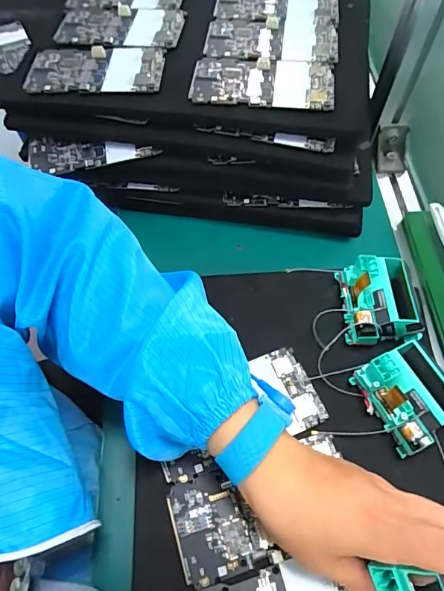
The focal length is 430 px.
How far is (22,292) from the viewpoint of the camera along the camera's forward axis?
278mm

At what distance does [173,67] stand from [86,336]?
0.28 m

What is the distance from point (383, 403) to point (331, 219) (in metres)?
0.20

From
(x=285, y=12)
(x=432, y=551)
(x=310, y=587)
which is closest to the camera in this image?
(x=432, y=551)

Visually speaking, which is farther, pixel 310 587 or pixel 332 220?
pixel 332 220

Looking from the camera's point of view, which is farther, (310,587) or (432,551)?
(310,587)

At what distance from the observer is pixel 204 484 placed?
309mm

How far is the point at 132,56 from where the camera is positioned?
1.361 ft

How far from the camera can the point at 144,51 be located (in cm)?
41.6

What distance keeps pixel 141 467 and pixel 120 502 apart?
42mm

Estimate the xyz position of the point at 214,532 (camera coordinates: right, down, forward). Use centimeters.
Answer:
(-0.5, 16.3, 29.3)

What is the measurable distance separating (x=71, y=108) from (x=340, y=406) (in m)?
0.36

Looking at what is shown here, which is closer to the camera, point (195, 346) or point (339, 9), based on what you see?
point (195, 346)

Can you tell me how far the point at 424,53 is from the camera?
433 mm

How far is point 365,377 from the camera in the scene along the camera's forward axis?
33.3 cm

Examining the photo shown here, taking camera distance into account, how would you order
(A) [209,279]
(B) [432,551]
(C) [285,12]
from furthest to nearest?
(C) [285,12] → (A) [209,279] → (B) [432,551]

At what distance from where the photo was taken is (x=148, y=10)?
453 mm

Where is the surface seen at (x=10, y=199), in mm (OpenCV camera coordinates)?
(-133, -60, 268)

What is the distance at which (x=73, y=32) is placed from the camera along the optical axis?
0.44 m

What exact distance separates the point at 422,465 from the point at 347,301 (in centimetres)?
13.8

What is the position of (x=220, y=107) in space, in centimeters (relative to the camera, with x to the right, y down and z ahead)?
(-0.2, -17.0, 38.5)

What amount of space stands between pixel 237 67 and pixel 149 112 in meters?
0.10

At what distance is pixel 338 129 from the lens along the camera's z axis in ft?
1.24
